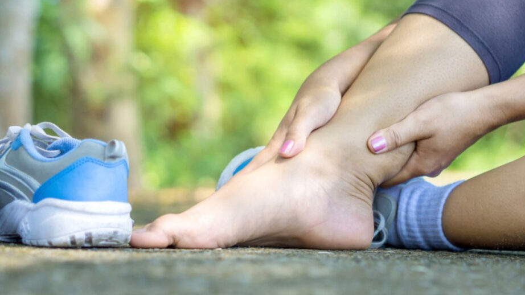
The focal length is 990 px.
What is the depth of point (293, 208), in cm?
103.0
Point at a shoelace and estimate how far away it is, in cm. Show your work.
Pixel: (379, 229)
Edges: (378, 247), (379, 211)
Span in pixels = √((379 - 378)² + (247 - 211)²) = 36 px
True span ≈ 4.0 cm
Depth = focal length × true span / span in pixels = 990 × 4.0 / 36 = 110.0 cm
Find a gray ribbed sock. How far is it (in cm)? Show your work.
Pixel: (419, 216)
Edges: (419, 178), (420, 248)
Span in pixels = √((420 - 419)² + (248 - 178)²) = 70 px
True span ≈ 8.0 cm
Depth = focal length × true span / span in pixels = 990 × 8.0 / 70 = 113.1 cm
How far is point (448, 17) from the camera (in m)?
1.121
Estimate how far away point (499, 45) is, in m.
1.116
